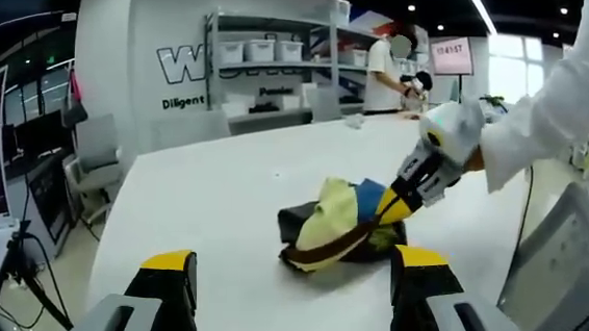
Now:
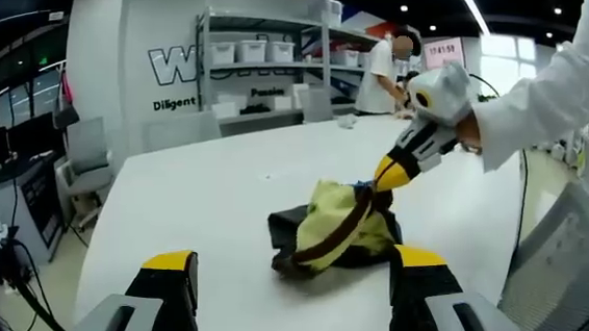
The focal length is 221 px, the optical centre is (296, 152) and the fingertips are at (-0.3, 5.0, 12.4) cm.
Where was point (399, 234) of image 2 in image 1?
[403, 233]
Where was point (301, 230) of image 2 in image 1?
[306, 228]
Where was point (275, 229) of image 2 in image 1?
[284, 224]
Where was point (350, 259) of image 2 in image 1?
[355, 255]
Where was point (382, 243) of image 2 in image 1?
[387, 239]
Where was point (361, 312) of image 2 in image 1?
[366, 308]
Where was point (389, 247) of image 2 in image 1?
[393, 245]
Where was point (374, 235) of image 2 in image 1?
[378, 233]
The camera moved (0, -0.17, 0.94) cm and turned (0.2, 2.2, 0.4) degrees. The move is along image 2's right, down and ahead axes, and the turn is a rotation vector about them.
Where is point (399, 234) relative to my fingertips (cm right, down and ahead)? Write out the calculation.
In image 1: (403, 233)
Lens distortion: too large to triangulate
Depth ≈ 27.9 cm
Right of the camera ≈ 14.9 cm
Down from the camera ≈ 11.9 cm
From the fingertips = (right, down, depth) - fingertips = (14.9, 11.9, 27.9) - (-0.3, 5.0, 12.4) = (15.2, 6.9, 15.5) cm
Would closing now pinch that exact spot? no
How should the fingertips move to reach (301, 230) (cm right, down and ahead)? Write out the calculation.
In image 1: (306, 228)
Lens distortion: small
With the camera's turn undone = (306, 228) rotated by (-0.2, -2.2, -0.4) degrees = (298, 229)
Parallax in x = 298 - 301 = -3 px, too small to triangulate
Depth ≈ 27.4 cm
Right of the camera ≈ 0.7 cm
Down from the camera ≈ 10.2 cm
From the fingertips = (right, down, depth) - fingertips = (0.7, 10.2, 27.4) - (-0.3, 5.0, 12.4) = (1.0, 5.2, 15.0) cm
Would closing now pinch that exact spot? no
